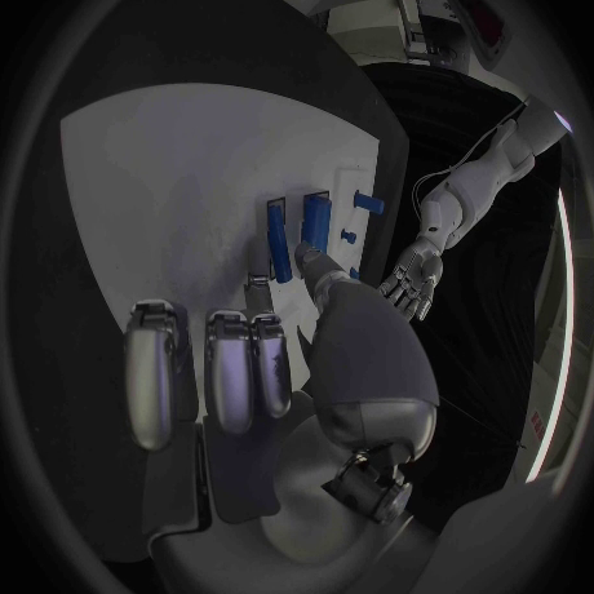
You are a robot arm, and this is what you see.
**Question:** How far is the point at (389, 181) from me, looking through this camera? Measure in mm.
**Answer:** About 370 millimetres

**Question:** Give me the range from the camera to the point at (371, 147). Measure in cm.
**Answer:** About 24 centimetres

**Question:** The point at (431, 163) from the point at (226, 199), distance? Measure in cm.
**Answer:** About 131 centimetres

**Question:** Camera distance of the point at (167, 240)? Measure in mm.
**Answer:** About 82 millimetres

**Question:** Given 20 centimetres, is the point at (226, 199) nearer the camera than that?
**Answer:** Yes

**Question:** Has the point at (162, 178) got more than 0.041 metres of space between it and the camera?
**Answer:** Yes

